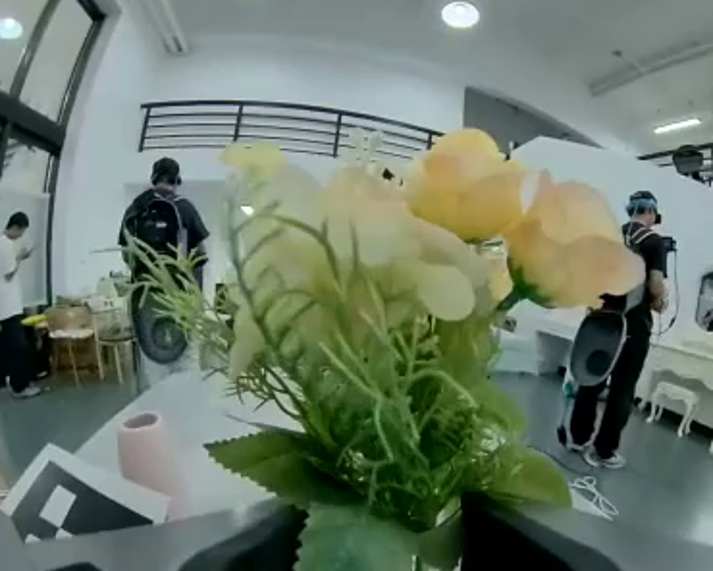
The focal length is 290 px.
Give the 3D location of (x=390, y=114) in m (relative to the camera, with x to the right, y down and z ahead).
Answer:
(0.481, -2.839, 4.654)

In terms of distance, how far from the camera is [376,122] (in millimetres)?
4620

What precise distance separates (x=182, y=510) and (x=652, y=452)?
265.4 cm

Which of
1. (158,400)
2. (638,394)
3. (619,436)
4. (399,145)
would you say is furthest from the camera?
(399,145)

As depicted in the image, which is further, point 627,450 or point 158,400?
point 627,450

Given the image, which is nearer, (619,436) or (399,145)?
(619,436)

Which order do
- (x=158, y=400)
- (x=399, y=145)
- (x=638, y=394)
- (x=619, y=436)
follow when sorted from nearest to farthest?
(x=158, y=400)
(x=619, y=436)
(x=638, y=394)
(x=399, y=145)

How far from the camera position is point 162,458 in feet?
0.675

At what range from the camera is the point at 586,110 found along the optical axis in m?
4.553

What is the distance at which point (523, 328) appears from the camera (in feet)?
11.496

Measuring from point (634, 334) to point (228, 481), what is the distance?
1.975 meters

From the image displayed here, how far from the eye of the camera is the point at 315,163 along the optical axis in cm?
451.4

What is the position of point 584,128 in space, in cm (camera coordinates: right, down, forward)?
(442.4, -347.7, 472.1)

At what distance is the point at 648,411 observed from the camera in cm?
179.2

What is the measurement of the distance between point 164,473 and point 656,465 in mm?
2488

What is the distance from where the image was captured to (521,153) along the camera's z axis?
4313 mm

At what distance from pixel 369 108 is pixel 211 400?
5128 mm

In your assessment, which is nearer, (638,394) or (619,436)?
(619,436)

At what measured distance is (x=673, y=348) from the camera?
64.29 inches

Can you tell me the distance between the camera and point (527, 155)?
164.24 inches

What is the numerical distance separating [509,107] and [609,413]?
19.105ft

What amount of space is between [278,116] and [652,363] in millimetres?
5710

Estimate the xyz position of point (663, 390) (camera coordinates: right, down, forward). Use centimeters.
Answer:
(268.5, 78.6, 159.8)
